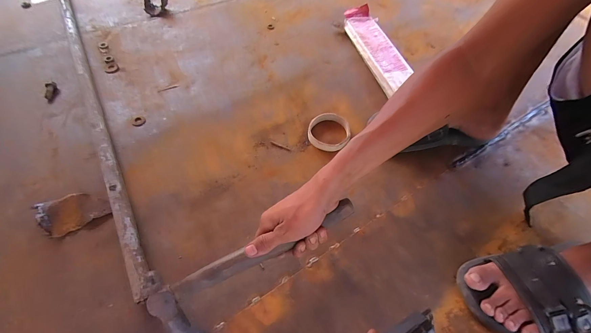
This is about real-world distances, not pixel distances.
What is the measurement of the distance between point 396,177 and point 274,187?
0.23 meters

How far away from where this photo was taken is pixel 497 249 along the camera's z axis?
456mm

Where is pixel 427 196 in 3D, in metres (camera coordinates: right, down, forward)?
(0.244, 0.056, 0.504)

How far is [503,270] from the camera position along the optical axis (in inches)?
15.34

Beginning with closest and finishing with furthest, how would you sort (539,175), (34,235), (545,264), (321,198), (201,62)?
(321,198), (545,264), (34,235), (539,175), (201,62)

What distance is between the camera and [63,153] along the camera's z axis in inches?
19.63

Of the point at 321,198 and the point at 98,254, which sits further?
the point at 98,254

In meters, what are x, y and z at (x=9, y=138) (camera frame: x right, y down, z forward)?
(-0.546, -0.054, 0.520)

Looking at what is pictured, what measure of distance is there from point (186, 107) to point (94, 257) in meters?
0.33

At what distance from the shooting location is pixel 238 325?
37.1cm

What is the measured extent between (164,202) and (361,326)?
1.203 feet

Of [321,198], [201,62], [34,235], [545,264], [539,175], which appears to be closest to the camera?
[321,198]

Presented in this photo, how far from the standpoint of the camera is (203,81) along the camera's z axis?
629 mm

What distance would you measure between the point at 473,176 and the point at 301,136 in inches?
13.69

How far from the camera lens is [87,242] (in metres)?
0.42

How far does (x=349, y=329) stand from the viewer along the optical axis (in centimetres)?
37.2

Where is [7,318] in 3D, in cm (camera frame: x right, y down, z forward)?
(-37.6, 19.7, 35.4)

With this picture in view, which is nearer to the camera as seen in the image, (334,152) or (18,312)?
(18,312)

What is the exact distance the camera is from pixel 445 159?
56.0cm

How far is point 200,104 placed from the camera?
60.0 centimetres

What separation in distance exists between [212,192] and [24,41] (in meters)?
0.64

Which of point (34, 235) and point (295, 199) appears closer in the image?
point (295, 199)

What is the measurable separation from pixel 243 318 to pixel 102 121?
0.44 meters
